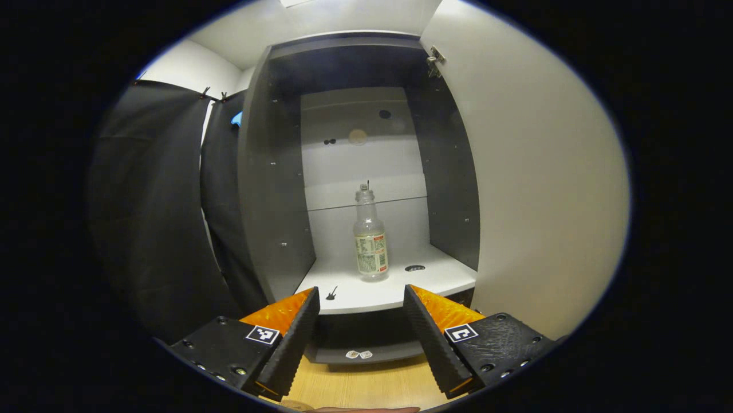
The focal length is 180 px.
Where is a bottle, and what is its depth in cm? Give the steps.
Pixel: (373, 264)
Edges: (353, 233), (384, 229)
Size in the image = sqrt((384 - 353)^2 + (233 - 229)^2) = 31 px
Physical size: about 5.9 cm
Distance = focal length * physical size / size in the image = 180 * 5.9 / 31 = 34.3 cm
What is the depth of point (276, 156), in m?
0.320
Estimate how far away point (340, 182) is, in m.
0.521
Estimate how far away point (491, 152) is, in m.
0.214
